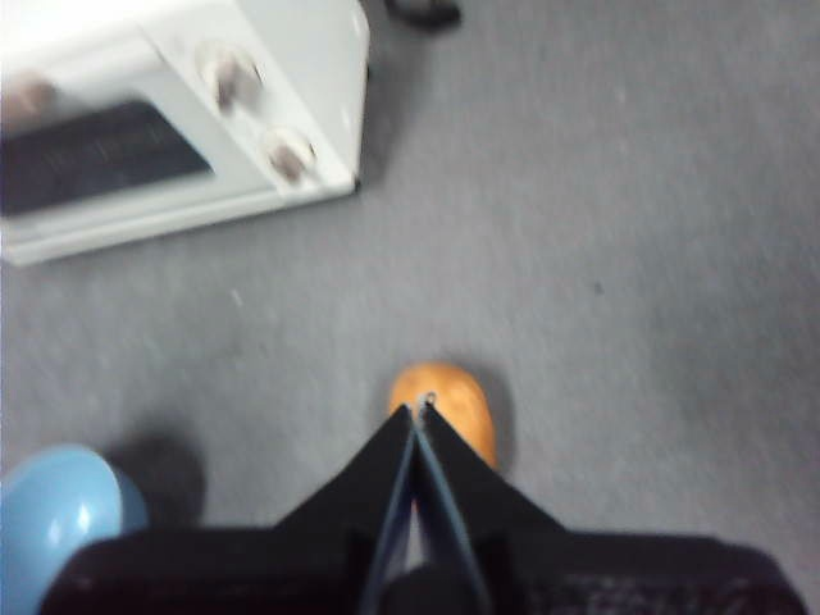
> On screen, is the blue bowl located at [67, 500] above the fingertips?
no
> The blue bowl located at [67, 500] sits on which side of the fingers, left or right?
left
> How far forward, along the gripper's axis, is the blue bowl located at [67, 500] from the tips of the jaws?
0.213 m
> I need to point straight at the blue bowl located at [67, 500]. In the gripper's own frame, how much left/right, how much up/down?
left: 0.245 m, then down: 0.201 m
